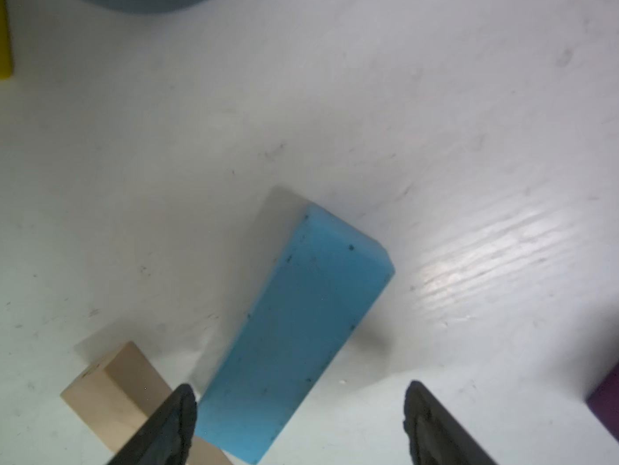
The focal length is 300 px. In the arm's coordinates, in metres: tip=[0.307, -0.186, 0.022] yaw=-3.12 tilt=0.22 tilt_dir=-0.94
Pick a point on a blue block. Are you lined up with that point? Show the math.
Blue block: pixel (334, 270)
Where the gripper would land: (301, 397)
Offset right in the picture ≈ 0.009 m
Offset up in the picture ≈ 0.043 m
Picture right, in the arm's axes = (cos(yaw), sin(yaw)) = (cos(-3.12), sin(-3.12)) = (-1.000, -0.022)
Picture up, in the arm's axes = (-sin(yaw), cos(yaw)) = (0.022, -1.000)
Move = offset right · picture right + offset up · picture up = 0.009 · (-1.000, -0.022) + 0.043 · (0.022, -1.000) = (-0.008, -0.043) m
New position = tip + move = (0.307, -0.186) + (-0.008, -0.043) = (0.299, -0.229) m
Length of the move = √((-0.008)² + (-0.043)²) = 0.044 m
Lined up (within 0.02 m)? 0.044 ≥ 0.02, so no
